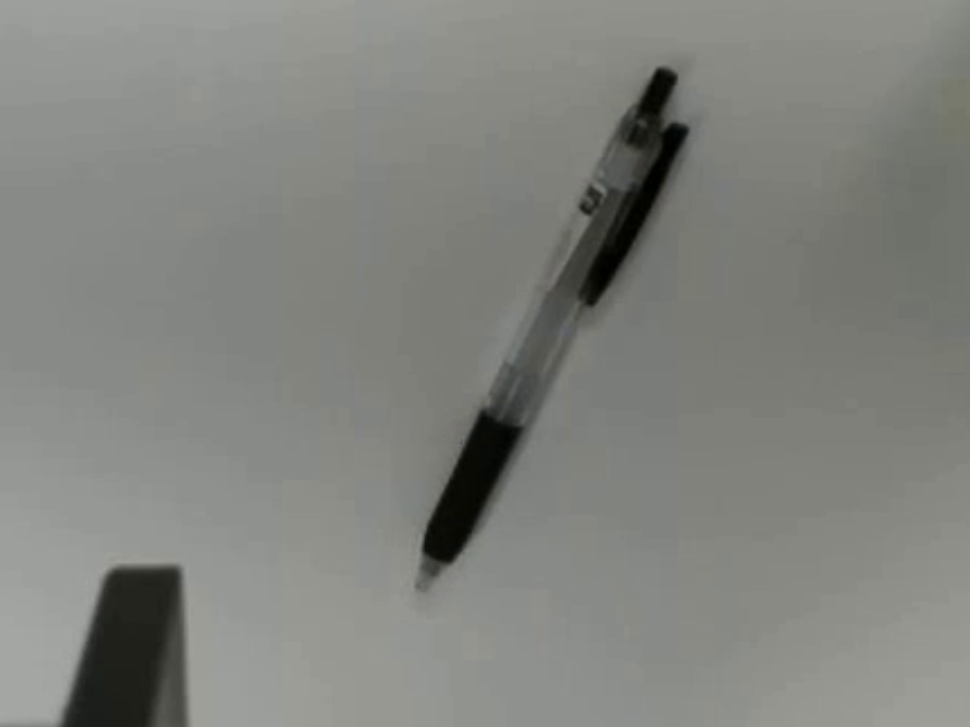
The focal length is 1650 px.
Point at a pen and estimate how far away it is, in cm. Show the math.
Pixel: (643, 149)
Edges: (418, 582), (672, 92)
Size in the image = √((672 - 418)² + (582 - 92)²) = 552 px
True size ≈ 13.5 cm
Depth = focal length · true size / size in the image = 1650 · 13.5 / 552 = 40.4 cm
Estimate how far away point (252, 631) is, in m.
0.42
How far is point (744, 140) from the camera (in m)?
0.37
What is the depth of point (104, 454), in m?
0.41
